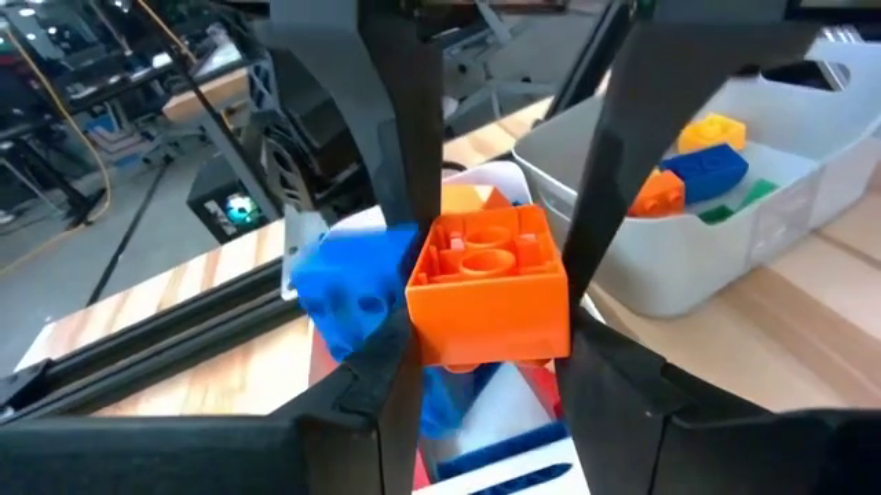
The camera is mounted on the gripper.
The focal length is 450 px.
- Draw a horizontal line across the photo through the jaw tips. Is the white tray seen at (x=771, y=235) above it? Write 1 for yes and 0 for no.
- 1.
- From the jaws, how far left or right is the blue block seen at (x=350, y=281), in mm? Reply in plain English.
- Laterally, the blue block seen at (x=350, y=281) lies away from the gripper tips by 33 mm left.
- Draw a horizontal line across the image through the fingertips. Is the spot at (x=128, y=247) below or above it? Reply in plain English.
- In the image, the spot at (x=128, y=247) is above the fingertips.
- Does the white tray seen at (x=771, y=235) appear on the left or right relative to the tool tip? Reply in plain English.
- Measured against the claw, the white tray seen at (x=771, y=235) lies right.
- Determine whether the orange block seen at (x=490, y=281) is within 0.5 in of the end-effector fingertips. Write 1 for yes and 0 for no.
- 0
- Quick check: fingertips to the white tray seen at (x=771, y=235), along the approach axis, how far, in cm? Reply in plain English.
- The axial distance from the jaws to the white tray seen at (x=771, y=235) is 13.8 cm.
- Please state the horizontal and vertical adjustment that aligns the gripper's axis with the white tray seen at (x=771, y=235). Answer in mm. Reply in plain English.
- The alignment correction needed for the white tray seen at (x=771, y=235) in the end effector's frame is 172 mm right and 20 mm down.
